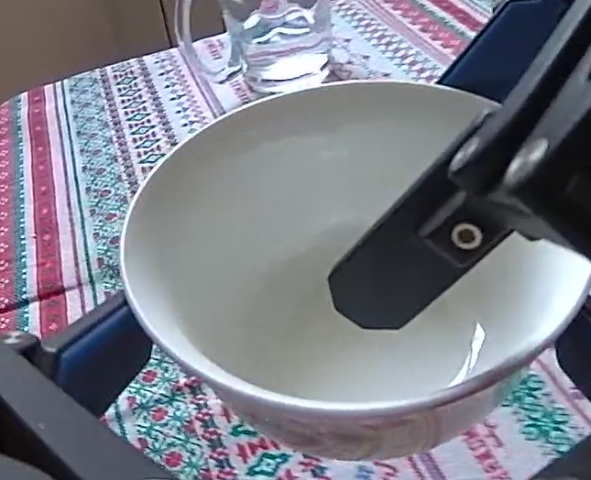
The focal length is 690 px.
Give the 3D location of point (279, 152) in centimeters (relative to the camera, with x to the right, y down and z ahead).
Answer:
(-0.4, -2.5, 19.2)

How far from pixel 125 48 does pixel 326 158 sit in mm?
849

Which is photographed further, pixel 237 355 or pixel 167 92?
pixel 167 92

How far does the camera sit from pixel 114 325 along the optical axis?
0.434 ft

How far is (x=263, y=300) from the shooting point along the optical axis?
180mm

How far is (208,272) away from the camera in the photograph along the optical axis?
0.566 feet

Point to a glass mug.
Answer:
[273,14]

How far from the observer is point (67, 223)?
0.356 metres

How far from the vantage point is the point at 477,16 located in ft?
1.535

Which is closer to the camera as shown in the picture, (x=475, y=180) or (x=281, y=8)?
(x=475, y=180)

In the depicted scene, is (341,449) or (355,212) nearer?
(341,449)

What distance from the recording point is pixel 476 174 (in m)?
0.090

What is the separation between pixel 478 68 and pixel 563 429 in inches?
5.11

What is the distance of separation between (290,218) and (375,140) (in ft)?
0.107

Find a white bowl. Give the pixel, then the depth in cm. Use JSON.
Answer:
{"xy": [273, 245], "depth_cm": 18.6}

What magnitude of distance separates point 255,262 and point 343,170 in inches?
1.44

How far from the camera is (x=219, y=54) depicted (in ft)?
1.573

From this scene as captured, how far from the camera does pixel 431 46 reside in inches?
17.39

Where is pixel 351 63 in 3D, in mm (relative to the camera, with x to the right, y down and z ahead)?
(36, -116, 441)
